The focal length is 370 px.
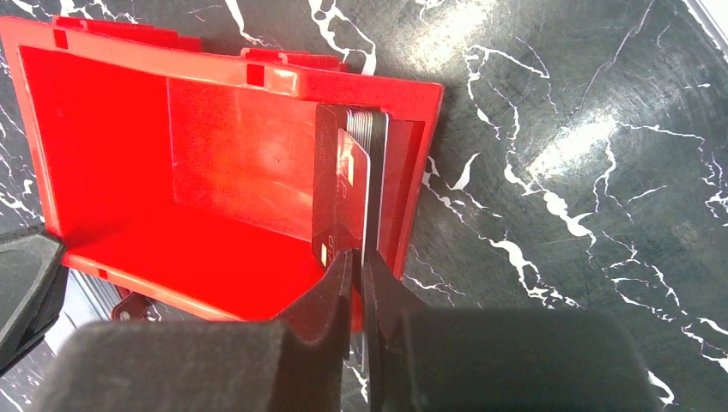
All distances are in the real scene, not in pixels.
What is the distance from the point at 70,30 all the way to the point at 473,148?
7.06 inches

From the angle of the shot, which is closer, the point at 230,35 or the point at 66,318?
the point at 230,35

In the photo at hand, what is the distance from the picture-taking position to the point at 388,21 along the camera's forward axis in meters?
0.18

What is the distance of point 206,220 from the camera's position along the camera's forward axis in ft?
0.79

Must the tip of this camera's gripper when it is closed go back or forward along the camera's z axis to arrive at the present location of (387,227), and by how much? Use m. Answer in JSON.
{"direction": "forward", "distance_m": 0.023}

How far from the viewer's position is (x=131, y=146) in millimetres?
215

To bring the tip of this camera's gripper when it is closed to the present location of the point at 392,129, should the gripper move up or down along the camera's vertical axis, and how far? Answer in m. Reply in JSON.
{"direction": "up", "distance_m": 0.050}

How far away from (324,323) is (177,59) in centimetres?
11.2

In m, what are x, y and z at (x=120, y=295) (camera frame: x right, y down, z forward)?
(-0.204, 0.072, 0.309)

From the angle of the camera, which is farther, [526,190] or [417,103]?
[526,190]

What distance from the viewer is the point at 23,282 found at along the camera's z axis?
18.9cm

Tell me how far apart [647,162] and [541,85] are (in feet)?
0.19

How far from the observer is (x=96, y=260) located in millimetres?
193

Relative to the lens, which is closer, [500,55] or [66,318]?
[500,55]

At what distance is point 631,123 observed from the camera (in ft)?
0.53

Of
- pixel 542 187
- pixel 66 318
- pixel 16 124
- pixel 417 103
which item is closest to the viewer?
pixel 417 103

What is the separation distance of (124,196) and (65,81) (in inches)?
2.74

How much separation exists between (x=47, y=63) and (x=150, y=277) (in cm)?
10.8

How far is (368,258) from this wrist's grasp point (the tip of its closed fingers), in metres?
0.02

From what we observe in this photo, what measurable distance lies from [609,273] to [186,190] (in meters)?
0.26

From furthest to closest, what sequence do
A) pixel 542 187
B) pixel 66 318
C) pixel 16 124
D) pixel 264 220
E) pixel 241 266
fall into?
pixel 66 318 → pixel 16 124 → pixel 264 220 → pixel 241 266 → pixel 542 187

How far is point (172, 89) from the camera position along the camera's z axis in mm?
228

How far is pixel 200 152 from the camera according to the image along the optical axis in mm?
237

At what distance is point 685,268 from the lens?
17.6 centimetres

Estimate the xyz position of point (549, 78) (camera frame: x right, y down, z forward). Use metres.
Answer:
(0.083, -0.059, 0.166)

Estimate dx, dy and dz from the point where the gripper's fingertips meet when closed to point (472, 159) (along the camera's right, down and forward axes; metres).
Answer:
(0.063, -0.043, 0.040)

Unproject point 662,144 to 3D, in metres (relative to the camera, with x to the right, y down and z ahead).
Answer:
(0.130, -0.029, 0.161)
